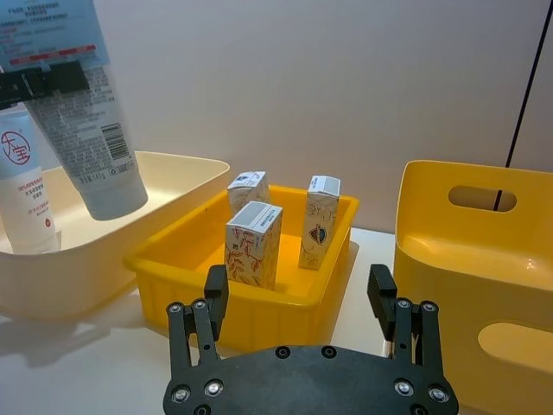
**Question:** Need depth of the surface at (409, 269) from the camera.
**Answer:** Approx. 219 mm.

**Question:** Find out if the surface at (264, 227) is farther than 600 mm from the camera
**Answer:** No.

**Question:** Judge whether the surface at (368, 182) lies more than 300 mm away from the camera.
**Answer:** Yes.

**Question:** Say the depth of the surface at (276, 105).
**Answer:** Approx. 509 mm.

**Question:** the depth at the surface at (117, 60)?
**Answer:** Approx. 581 mm.

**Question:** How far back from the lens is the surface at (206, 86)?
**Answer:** Approx. 539 mm.

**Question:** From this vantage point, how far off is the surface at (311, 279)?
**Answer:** Approx. 393 mm.

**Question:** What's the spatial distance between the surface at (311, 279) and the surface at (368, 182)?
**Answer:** Approx. 188 mm.

